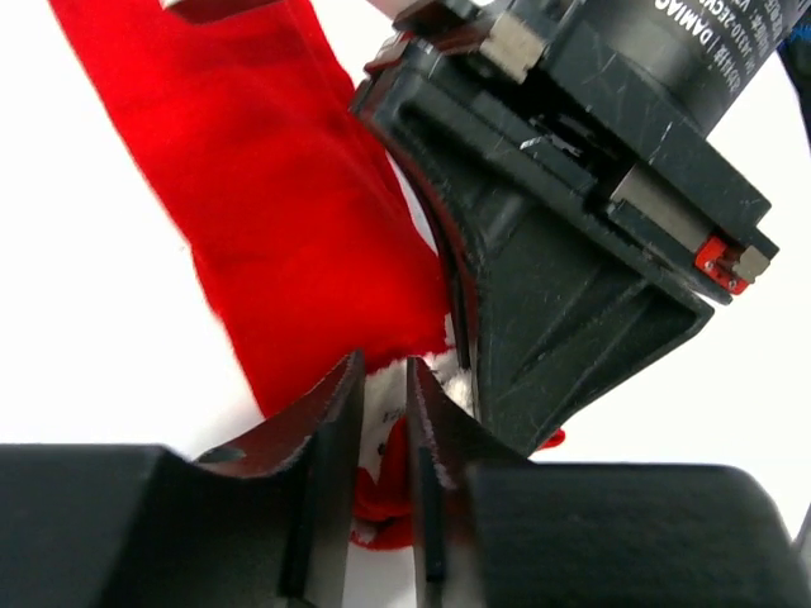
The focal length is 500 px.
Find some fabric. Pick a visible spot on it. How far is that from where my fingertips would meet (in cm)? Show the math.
Where the fingertips would meet: at (383, 366), depth ≈ 14.9 cm
Fabric: at (317, 269), depth ≈ 16.0 cm
Forward = object depth - fingertip depth = 16.0 - 14.9 = 1.1 cm
Right of the fingertips ≈ -2.2 cm
Down from the fingertips ≈ -3.0 cm
Distance = sqrt(forward^2 + right^2 + down^2) = sqrt(1.1^2 + (-2.2)^2 + (-3.0)^2) = 3.9 cm
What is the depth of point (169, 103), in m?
0.16
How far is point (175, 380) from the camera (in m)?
0.14
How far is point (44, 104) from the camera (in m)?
0.15
